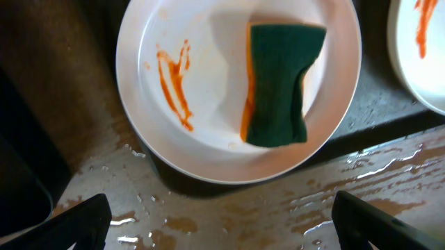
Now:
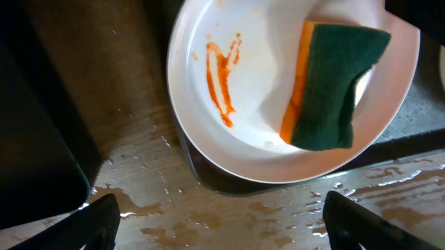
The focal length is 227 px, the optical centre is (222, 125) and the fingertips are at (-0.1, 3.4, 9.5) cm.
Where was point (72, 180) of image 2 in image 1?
[35, 195]
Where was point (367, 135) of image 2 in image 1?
[326, 128]
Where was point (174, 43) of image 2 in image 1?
[122, 55]
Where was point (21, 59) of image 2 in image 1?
out of view
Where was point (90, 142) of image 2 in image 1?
[56, 155]
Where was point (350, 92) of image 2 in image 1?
[297, 88]
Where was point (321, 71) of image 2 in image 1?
[263, 70]
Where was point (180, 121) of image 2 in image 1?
[137, 128]
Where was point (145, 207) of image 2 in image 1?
[120, 216]
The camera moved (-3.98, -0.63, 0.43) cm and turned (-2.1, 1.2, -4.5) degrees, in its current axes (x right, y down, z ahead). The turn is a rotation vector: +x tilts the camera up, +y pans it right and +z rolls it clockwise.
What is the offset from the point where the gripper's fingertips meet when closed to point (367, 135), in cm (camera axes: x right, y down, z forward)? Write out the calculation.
Same point in image 1: (326, 128)
Lens distortion: small
With the camera's turn undone = (326, 128) rotated by (2.1, -1.2, 4.5) degrees = (320, 128)
Parallax in x = 320 − 367 = -47 px
Pixels from centre = 320 − 222 = 98 px
Depth = (focal length × move right − pixels from centre × move ahead) ÷ parallax = (227 × (-3.98) − 98 × 0.43) ÷ (-47) = (-903.46 − 42.14) ÷ (-47) = -945.6 ÷ (-47) = 20.1 cm
Right of the camera ≈ 13.0 cm
Down from the camera ≈ 0.8 cm
Offset = (right, down, depth) − fingertips = (13.0, 0.8, 20.1) − (-0.1, 3.4, 9.5) = (13.1, -2.6, 10.6) cm
Would the fingertips close on that exact spot? no
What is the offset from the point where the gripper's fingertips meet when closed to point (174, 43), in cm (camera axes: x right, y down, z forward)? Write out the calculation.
Same point in image 1: (122, 55)
Lens distortion: small
With the camera's turn undone = (122, 55) rotated by (2.1, -1.2, 4.5) degrees = (121, 37)
Parallax in x = 121 − 174 = -53 px
Pixels from centre = 121 − 222 = -101 px
Depth = (focal length × move right − pixels from centre × move ahead) ÷ parallax = (227 × (-3.98) − (-101) × 0.43) ÷ (-53) = (-903.46 − (-43.43)) ÷ (-53) = -860.03 ÷ (-53) = 16.2 cm
Right of the camera = (x − centre x) × depth ÷ focal length = (174 − 222) × 16.2 ÷ 227 = -3.4 cm
Down from the camera = (y − centre y) × depth ÷ focal length = (43 − 125) × 16.2 ÷ 227 = -5.9 cm
Offset = (right, down, depth) − fingertips = (-3.4, -5.9, 16.2) − (-0.1, 3.4, 9.5) = (-3.3, -9.3, 6.7) cm
Would the fingertips close on that exact spot? no
